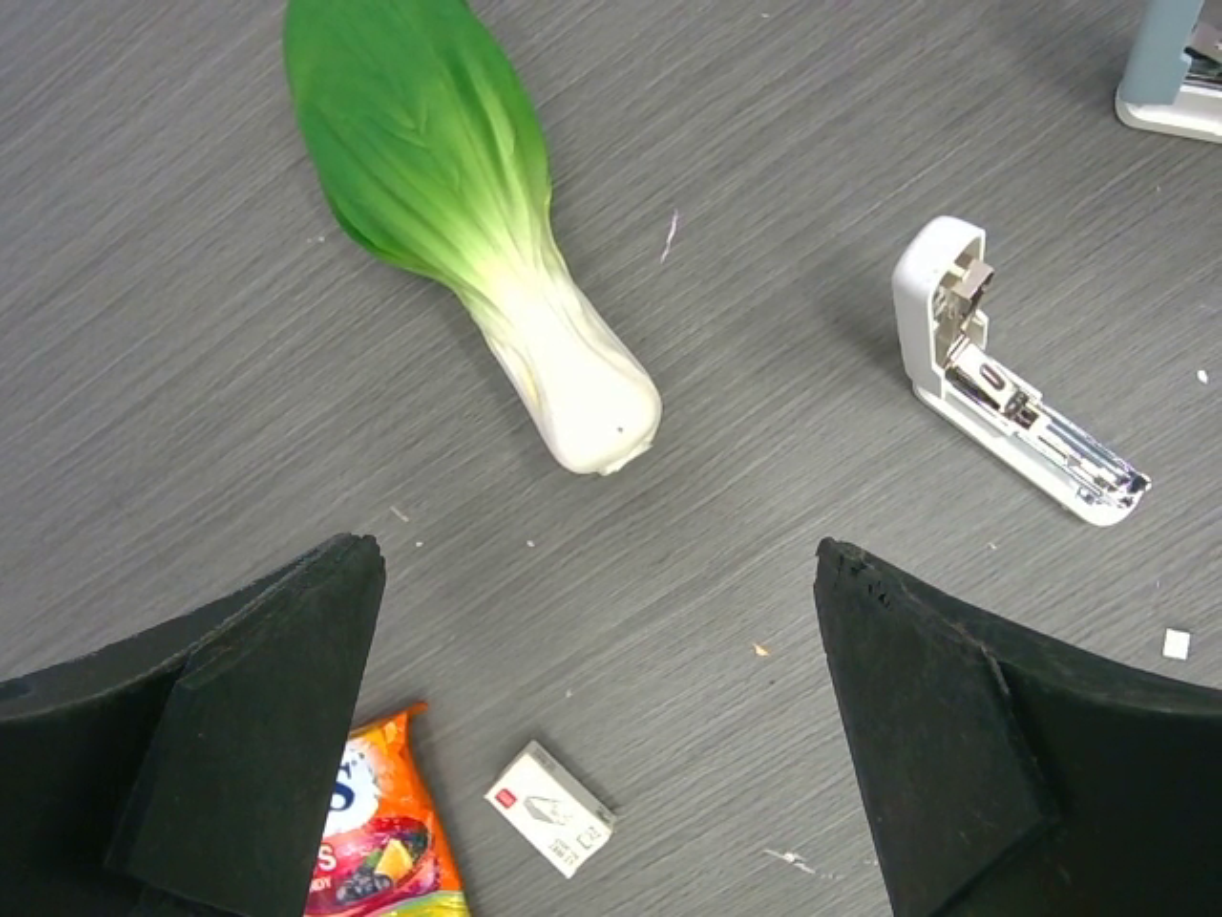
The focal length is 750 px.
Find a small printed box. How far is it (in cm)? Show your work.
Location: (537, 793)
Endpoints: (509, 766), (593, 850)
Size in pixels = sqrt((593 - 509)**2 + (850 - 766)**2) = 119 px
Physical size ~ 5.3 cm
Distance = focal length * physical size / size in pixels = 750 * 5.3 / 119 = 33.4 cm
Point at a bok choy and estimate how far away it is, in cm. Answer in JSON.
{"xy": [413, 109], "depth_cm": 30.2}
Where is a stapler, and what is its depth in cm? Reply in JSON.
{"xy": [940, 281], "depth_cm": 23.0}
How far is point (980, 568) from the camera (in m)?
0.331
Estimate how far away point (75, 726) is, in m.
0.064
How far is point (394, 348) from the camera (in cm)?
36.9
